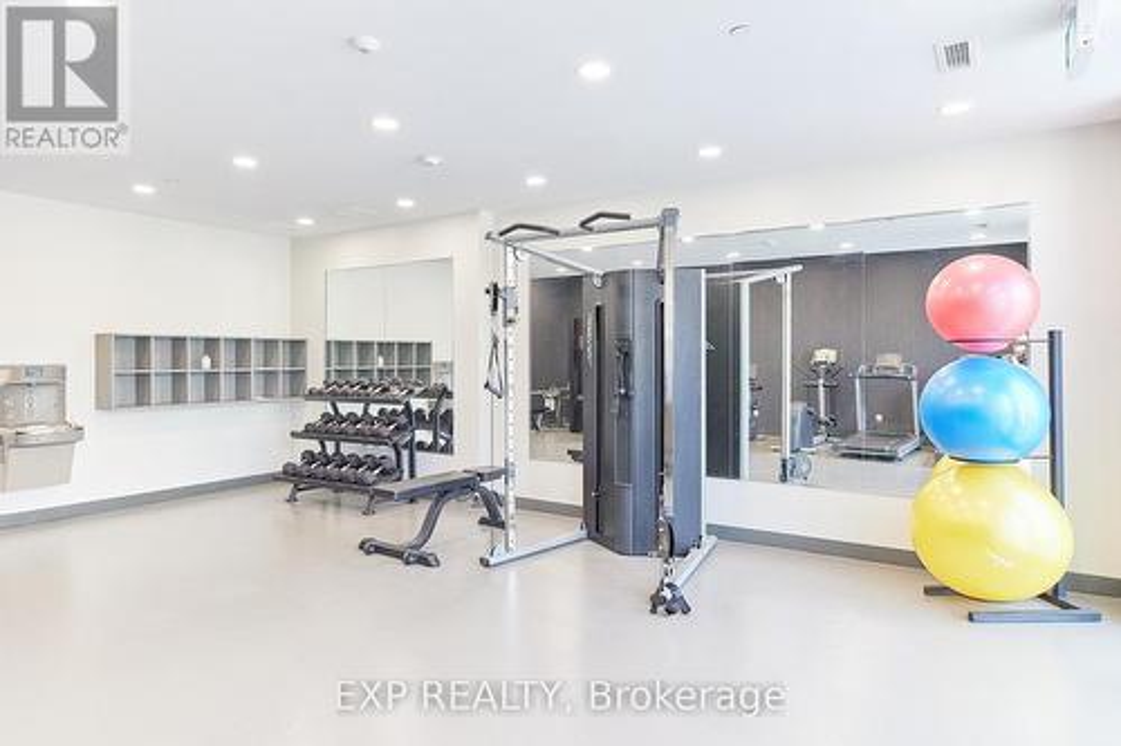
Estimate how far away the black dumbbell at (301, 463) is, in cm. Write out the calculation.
Endpoints: (283, 475), (316, 452)
Actual size: about 42.3 cm
Size in pixels = sqrt((316 - 283)^2 + (475 - 452)^2) = 40 px
Focal length: about 670 px
Depth = focal length * actual size / size in pixels = 670 * 42.3 / 40 = 708.5 cm
